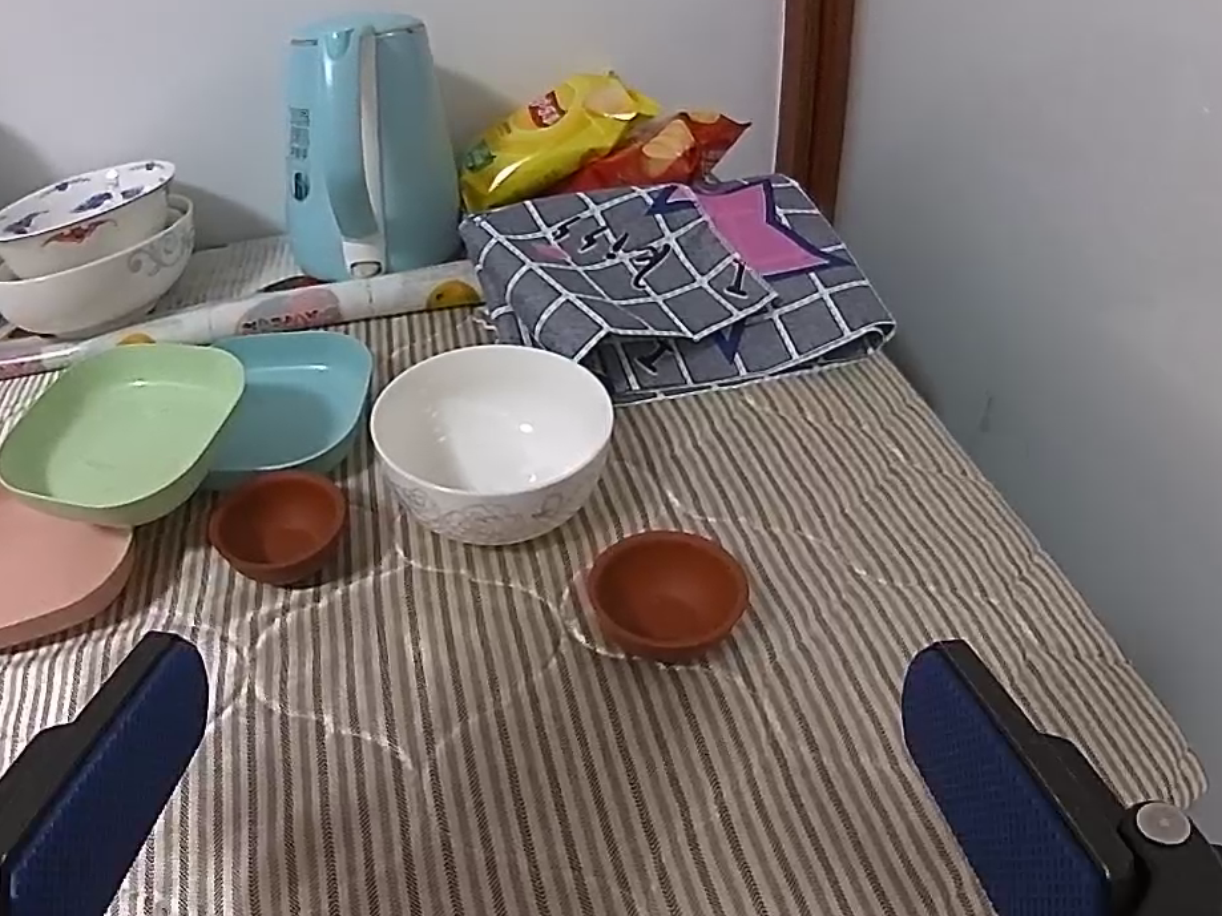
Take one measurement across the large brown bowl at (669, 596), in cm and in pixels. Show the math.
Physical size: about 7.4 cm
Edge pixels: (587, 594), (747, 594)
Size in pixels = 747 - 587 = 160 px
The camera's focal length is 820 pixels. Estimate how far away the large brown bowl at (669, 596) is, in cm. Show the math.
Depth = focal length * physical size / size in pixels = 820 * 7.4 / 160 = 37.9 cm
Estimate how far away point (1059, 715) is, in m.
0.320
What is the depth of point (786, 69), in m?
0.770
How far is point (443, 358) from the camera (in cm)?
45.8
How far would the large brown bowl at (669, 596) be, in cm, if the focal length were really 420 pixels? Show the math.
Depth = focal length * physical size / size in pixels = 420 * 7.4 / 160 = 19.4 cm
